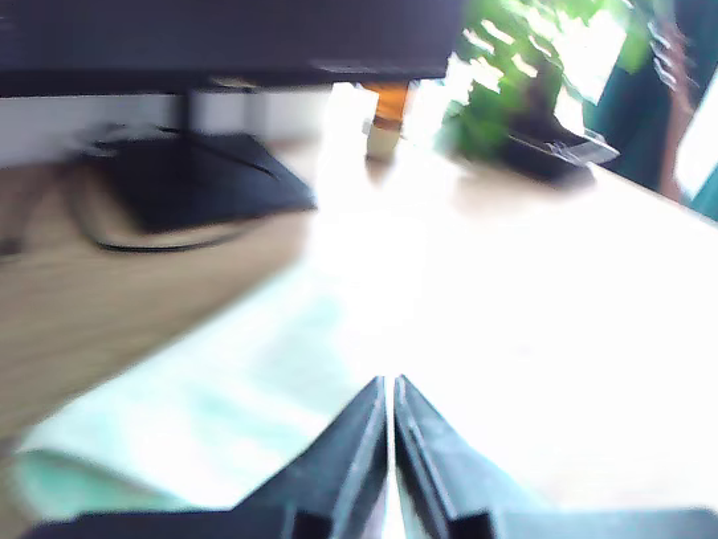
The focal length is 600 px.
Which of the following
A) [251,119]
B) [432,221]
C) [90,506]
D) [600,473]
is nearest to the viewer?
[90,506]

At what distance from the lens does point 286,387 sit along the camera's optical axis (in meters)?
0.38

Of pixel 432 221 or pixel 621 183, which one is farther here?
pixel 621 183

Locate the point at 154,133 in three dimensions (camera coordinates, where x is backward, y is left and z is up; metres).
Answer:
(-0.632, 0.214, 0.143)

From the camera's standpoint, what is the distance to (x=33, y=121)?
1.818 feet

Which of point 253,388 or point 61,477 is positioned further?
point 253,388

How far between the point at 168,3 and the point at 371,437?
1.491 ft

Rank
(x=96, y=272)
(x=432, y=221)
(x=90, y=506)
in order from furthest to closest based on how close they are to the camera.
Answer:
(x=432, y=221) > (x=96, y=272) > (x=90, y=506)

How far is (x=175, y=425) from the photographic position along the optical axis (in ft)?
1.10

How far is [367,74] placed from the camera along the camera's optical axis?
60.9 centimetres

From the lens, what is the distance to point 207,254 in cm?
48.6

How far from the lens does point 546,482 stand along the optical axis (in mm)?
352

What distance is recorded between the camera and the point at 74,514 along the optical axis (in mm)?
289

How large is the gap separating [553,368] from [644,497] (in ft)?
0.36

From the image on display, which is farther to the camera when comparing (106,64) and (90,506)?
(106,64)

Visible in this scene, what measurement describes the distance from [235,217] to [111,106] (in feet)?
0.60

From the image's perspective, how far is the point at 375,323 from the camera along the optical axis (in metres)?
0.45

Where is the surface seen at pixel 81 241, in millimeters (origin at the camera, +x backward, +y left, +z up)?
(-471, 215, 22)

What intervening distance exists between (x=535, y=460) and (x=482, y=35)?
55.6cm

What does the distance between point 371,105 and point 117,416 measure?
48.1 centimetres

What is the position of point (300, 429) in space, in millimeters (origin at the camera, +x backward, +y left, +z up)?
(-352, 34, -94)

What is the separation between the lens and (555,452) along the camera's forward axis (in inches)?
14.71

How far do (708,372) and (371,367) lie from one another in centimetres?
27.5
